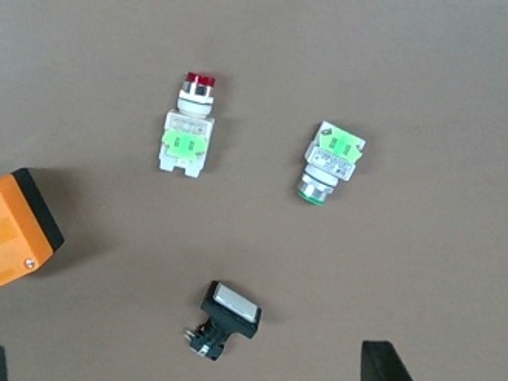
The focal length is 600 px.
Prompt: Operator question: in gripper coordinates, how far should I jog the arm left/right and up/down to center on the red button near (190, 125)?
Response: The gripper should go 2cm to the left and 4cm up.

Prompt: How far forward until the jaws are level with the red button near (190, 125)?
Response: The red button near (190, 125) is 32cm ahead.

